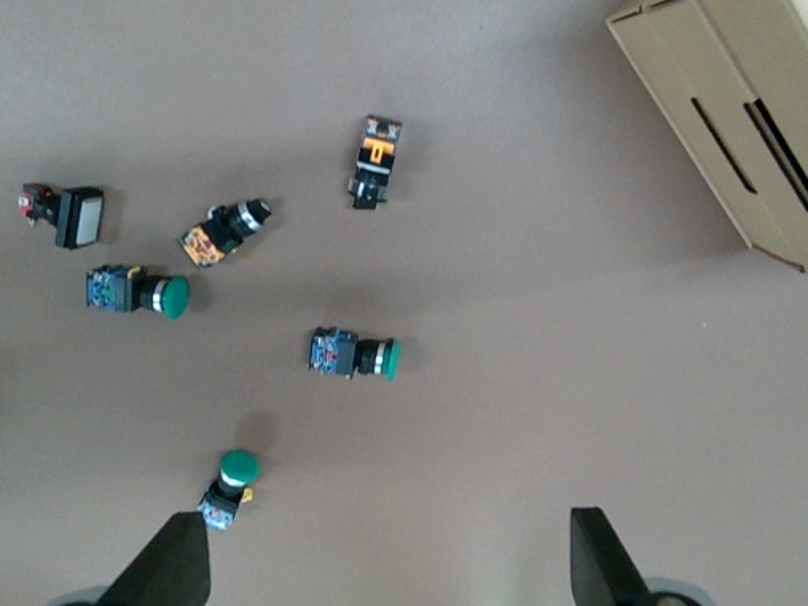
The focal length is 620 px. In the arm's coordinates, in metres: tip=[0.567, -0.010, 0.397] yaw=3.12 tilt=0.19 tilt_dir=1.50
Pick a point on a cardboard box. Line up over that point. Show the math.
Cardboard box: pixel (762, 45)
Going straight down, the gripper lands at: (417, 224)
Offset right in the image: about 0.179 m
Offset up in the image: about 0.130 m
Image right, in the arm's axes = (cos(yaw), sin(yaw)) = (cos(3.12), sin(3.12)) = (-1.000, 0.022)
Image up, in the arm's axes = (-sin(yaw), cos(yaw)) = (-0.022, -1.000)
Move = offset right * image right + offset up * image up = 0.179 * (-1.000, 0.022) + 0.130 * (-0.022, -1.000) = (-0.182, -0.126) m
Goal = tip + move = (0.567, -0.010) + (-0.182, -0.126) = (0.385, -0.136) m
Distance to move = sqrt((-0.182)^2 + (-0.126)^2) = 0.221 m
Lined up already (within 0.02 m)? 0.221 >= 0.02, so no
